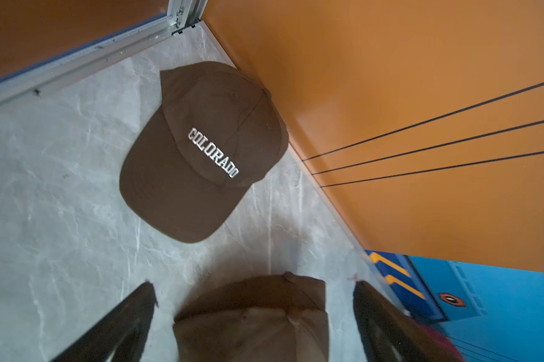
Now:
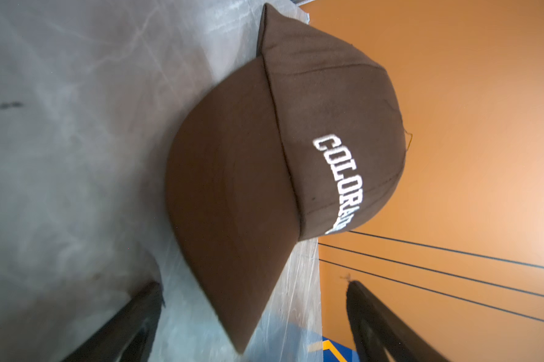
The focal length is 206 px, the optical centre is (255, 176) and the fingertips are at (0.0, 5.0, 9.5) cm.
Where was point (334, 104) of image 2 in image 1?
[190, 113]
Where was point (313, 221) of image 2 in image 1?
[211, 176]
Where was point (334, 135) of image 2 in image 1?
[193, 128]
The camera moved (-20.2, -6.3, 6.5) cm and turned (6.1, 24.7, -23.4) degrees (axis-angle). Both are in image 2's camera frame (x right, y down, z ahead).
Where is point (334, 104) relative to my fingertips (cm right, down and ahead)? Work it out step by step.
Match in image 1: (190, 113)
Lens distortion: small
Corrected for the turn = (190, 113) rotated by (-6.1, -24.7, 23.4) degrees = (113, 80)
Disparity in x = 113 - 334 = -221 px
Pixels from centre = 113 - 255 = -142 px
Depth = (focal length * move right - pixels from centre * move ahead) / disparity = (206 * (-20.2) - (-142) * 6.5) / (-221) = (-4161.2 - (-923)) / (-221) = -3238.2 / (-221) = 14.7 cm
Right of the camera: about 5.7 cm
Down from the camera: about -4.8 cm
From the fingertips = (right, down, depth) - fingertips = (5.7, -4.8, 14.7) - (0.0, 5.0, 9.5) = (5.7, -9.8, 5.2) cm
Between the fingers? no
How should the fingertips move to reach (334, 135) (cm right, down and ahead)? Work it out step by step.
Match in image 1: (193, 128)
Lens distortion: small
Corrected for the turn = (193, 128) rotated by (-6.1, -24.7, 23.4) degrees = (108, 97)
Disparity in x = 108 - 334 = -226 px
Pixels from centre = 108 - 255 = -147 px
Depth = (focal length * move right - pixels from centre * move ahead) / disparity = (206 * (-20.2) - (-147) * 6.5) / (-226) = (-4161.2 - (-955.5)) / (-226) = -3205.7 / (-226) = 14.2 cm
Right of the camera: about 5.4 cm
Down from the camera: about -2.6 cm
From the fingertips = (right, down, depth) - fingertips = (5.4, -2.6, 14.2) - (0.0, 5.0, 9.5) = (5.4, -7.6, 4.7) cm
Between the fingers? no
